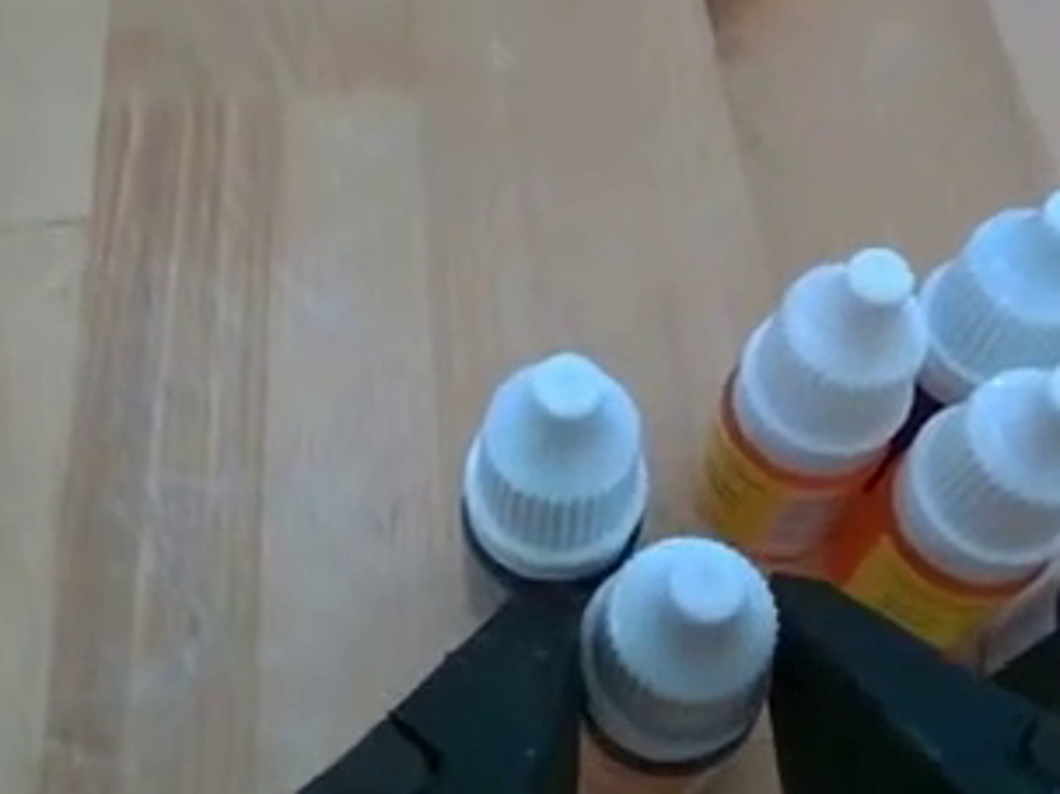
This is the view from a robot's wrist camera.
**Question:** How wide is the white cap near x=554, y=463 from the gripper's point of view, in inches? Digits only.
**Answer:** 0.7

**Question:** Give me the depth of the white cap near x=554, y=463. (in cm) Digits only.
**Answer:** 9.7

